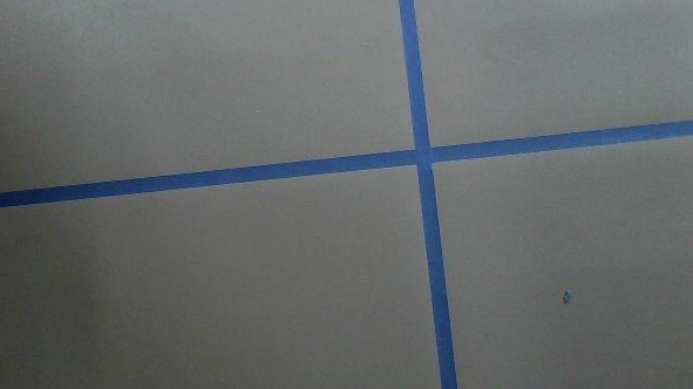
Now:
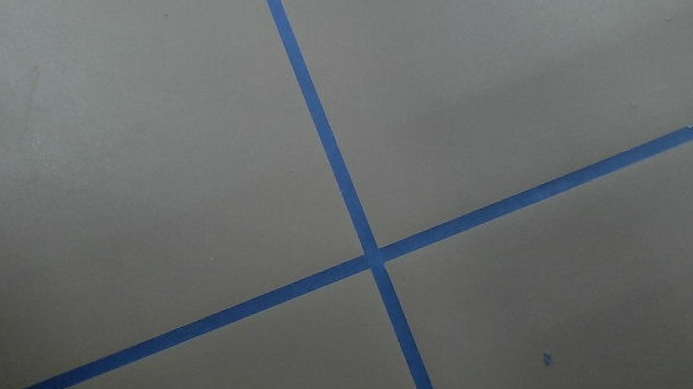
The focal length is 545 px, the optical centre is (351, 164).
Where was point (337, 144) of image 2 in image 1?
[416, 29]
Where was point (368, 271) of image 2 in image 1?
[414, 166]
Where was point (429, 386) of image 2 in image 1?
[444, 291]
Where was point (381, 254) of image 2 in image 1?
[431, 154]
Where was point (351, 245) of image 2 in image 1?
[403, 136]
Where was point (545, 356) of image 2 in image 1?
[566, 295]
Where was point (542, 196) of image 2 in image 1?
[612, 140]
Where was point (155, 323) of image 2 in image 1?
[187, 160]
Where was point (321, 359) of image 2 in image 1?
[345, 238]
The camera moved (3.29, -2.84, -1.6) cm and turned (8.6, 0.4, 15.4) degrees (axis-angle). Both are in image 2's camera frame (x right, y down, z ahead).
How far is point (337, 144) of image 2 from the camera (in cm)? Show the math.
Match in image 1: (416, 29)
Lens distortion: small
Corrected for the turn = (416, 29) rotated by (-8.6, -0.4, -15.4) degrees = (384, 101)
Shift in x = 384 - 337 = 47 px
Pixels from centre = 384 - 351 = 33 px
Depth = (focal length · move right - pixels from centre · move ahead) / shift = (545 · 3.29 - 33 · (-1.6)) / 47 = (1793.05 - (-52.8)) / 47 = 1845.85 / 47 = 39.3 cm
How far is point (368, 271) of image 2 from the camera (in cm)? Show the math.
Match in image 1: (414, 166)
Lens distortion: small
Corrected for the turn = (414, 166) rotated by (-8.6, -0.4, -15.4) degrees = (420, 231)
Shift in x = 420 - 368 = 52 px
Pixels from centre = 420 - 351 = 69 px
Depth = (focal length · move right - pixels from centre · move ahead) / shift = (545 · 3.29 - 69 · (-1.6)) / 52 = (1793.05 - (-110.4)) / 52 = 1903.45 / 52 = 36.6 cm
